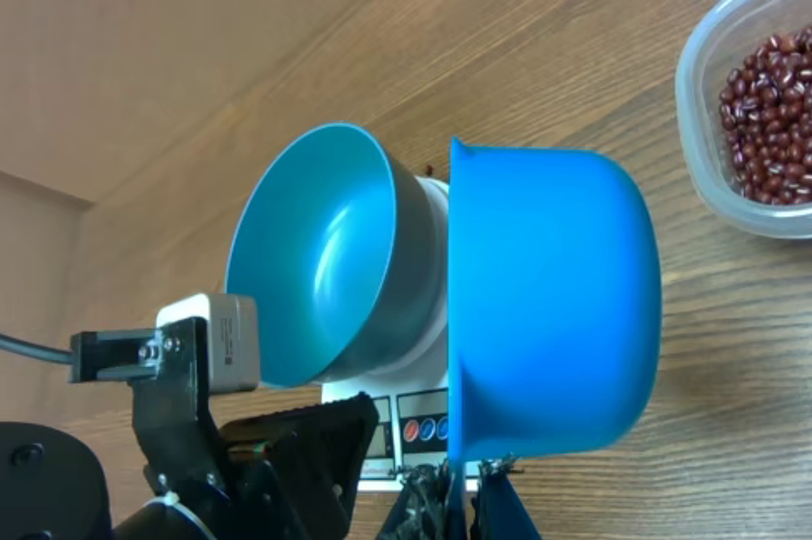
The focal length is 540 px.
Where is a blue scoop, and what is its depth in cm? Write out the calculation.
Location: (554, 264)
Opposite edges: (447, 300), (661, 300)
Span in the image = 661 - 447 = 214 px
Actual span ≈ 3.8 cm
Depth = focal length * actual span / span in the image = 540 * 3.8 / 214 = 9.6 cm
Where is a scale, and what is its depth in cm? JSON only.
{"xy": [406, 385], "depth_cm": 36.2}
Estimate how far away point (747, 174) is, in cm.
24.3
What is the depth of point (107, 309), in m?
0.770
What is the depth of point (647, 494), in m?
0.276
